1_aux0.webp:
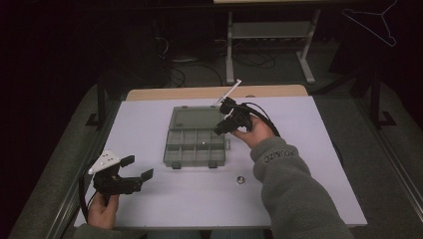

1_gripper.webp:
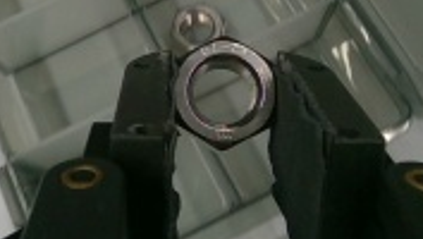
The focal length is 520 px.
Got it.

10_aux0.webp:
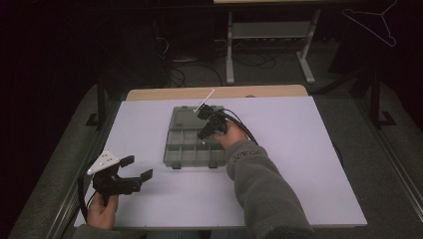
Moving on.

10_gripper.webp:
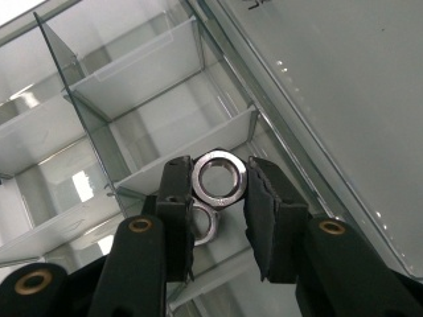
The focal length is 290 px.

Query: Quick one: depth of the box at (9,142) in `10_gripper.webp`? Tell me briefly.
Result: 13cm from the camera.
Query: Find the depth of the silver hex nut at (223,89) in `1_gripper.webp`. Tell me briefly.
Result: Maybe 22cm.
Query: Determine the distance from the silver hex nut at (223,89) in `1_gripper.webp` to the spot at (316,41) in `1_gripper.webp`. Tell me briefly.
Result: ~4cm
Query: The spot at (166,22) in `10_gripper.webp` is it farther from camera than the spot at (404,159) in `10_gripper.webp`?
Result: Yep.
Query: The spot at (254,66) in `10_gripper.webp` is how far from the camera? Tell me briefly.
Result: Somewhere near 16cm.
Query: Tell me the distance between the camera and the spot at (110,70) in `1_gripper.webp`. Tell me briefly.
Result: 22cm, roughly.
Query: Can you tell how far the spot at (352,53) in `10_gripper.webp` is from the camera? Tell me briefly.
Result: Roughly 16cm.
